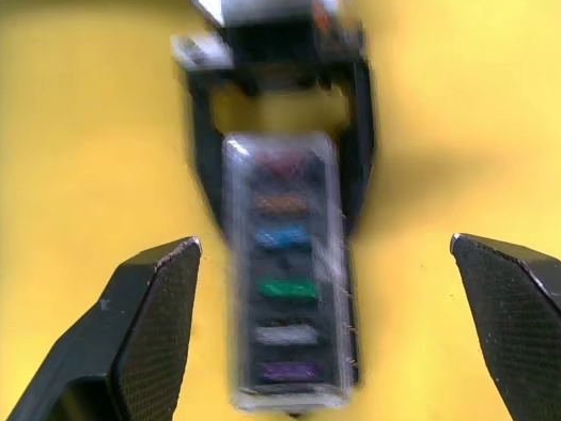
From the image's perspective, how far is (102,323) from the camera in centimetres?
6.6

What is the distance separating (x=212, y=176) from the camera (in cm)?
17.7

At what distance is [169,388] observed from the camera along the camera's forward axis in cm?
7.9

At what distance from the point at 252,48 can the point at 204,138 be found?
4.1 centimetres

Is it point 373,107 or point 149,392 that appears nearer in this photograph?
point 149,392

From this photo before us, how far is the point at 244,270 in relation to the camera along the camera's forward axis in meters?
0.15

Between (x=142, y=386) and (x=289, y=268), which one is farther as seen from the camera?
(x=289, y=268)

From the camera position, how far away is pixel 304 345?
14.3cm

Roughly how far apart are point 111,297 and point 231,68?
0.385ft

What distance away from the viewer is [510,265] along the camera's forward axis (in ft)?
0.26

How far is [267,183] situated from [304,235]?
2.3cm

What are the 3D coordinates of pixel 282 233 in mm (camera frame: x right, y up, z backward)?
(1, -8, -151)

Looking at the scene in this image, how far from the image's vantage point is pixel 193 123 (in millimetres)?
176

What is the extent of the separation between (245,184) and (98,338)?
0.10 metres

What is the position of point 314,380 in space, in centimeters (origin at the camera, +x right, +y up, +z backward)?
(1.1, -5.7, -14.0)

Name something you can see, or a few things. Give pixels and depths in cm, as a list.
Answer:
- covered box (290, 281): 14.8 cm

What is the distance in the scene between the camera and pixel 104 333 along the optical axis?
64 millimetres

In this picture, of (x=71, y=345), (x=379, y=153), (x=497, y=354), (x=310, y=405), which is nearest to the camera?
(x=71, y=345)
